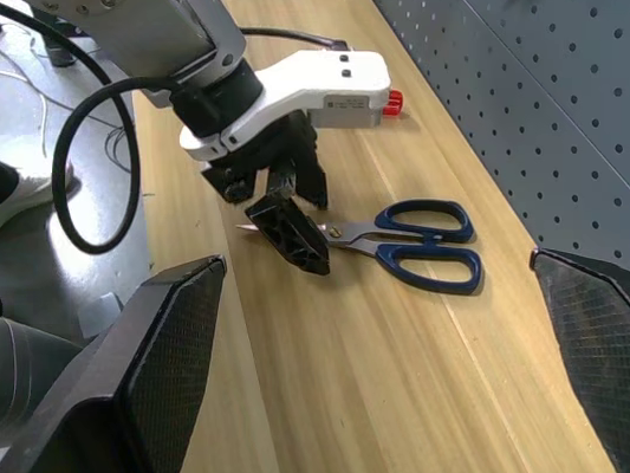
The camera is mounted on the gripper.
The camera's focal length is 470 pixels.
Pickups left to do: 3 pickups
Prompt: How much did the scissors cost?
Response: The photo can't show what the scissors cost.

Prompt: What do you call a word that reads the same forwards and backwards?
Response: A palindrome

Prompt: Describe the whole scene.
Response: A robot arm with a black and white gripper reaches down to a pair of scissors on a wooden tabletop. A grey panel full of round holes stands along the right side, and a floor with cables is visible at the left. Dark gripper fingers show at the lower left and right edges of the view.

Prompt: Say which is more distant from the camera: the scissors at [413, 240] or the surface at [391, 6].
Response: surface at [391, 6]

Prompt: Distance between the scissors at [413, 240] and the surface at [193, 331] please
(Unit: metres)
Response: 0.279

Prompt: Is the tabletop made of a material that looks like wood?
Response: Yes, the tabletop has a light wood grain.

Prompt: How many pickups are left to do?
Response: There are 3 pickups left to do.

